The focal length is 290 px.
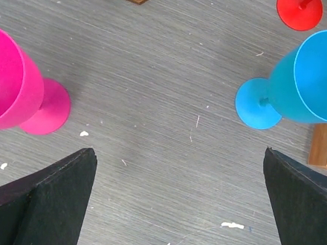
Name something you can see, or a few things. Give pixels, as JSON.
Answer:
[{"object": "blue glass", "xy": [321, 79]}]

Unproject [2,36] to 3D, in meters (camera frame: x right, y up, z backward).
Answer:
(-0.128, 0.069, -0.239)

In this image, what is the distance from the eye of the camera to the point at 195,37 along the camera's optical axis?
41.6 centimetres

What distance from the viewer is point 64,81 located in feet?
1.303

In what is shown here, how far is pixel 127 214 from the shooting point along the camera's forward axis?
0.386m

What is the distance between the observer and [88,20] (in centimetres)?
40.7

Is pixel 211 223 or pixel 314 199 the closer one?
pixel 314 199

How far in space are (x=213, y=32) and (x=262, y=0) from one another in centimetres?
9.3

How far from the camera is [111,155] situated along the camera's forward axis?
39.2cm

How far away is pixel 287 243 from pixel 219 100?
1.003 ft

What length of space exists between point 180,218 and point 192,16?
284 millimetres

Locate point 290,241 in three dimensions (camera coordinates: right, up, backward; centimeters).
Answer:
(5.0, -4.7, -11.1)

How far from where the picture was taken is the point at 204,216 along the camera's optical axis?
0.392m

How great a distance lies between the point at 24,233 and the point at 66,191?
0.098ft

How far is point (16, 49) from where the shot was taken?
25.3 centimetres

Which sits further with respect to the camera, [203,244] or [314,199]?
[203,244]

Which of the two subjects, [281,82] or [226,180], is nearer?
[281,82]

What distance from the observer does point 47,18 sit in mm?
403
